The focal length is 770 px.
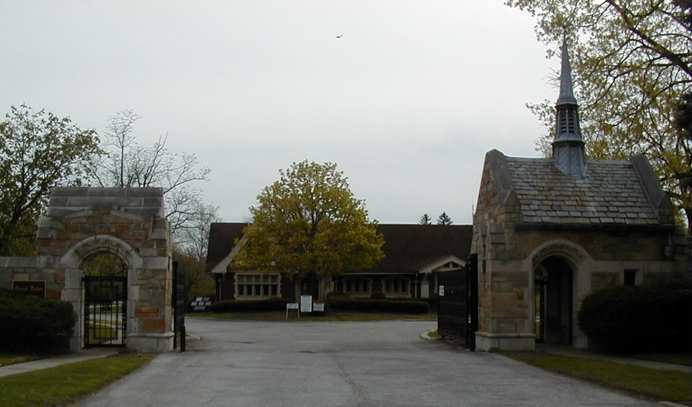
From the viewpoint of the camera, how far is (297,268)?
44062 mm

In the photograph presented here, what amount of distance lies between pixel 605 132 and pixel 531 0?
543 cm

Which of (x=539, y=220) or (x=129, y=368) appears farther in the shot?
(x=539, y=220)

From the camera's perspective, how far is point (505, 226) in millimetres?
20047

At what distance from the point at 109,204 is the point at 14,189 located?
9.31 meters

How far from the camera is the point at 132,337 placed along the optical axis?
1948 cm

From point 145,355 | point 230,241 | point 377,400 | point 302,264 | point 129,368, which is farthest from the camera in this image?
point 230,241

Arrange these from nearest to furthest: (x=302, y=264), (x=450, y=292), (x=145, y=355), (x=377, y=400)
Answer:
(x=377, y=400)
(x=145, y=355)
(x=450, y=292)
(x=302, y=264)

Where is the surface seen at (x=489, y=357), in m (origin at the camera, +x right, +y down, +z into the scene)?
(3.48, 3.73, 18.62)

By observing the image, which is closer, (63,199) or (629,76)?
(63,199)

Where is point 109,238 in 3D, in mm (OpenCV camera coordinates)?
(-6050, 909, 19672)

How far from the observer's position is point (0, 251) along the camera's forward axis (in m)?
27.5

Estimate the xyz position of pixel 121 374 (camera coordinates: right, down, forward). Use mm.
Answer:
(-4297, 3276, 14688)

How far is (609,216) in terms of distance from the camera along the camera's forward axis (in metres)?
20.6

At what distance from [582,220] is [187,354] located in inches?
427

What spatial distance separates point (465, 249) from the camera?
177ft

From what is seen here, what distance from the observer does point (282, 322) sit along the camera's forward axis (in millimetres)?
40188

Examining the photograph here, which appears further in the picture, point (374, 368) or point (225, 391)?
point (374, 368)

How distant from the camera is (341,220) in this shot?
4431 centimetres

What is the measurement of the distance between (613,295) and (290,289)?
115 ft

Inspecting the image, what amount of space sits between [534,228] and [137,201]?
34.2 feet

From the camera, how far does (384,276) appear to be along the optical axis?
171 ft

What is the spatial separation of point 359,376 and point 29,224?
17860 mm
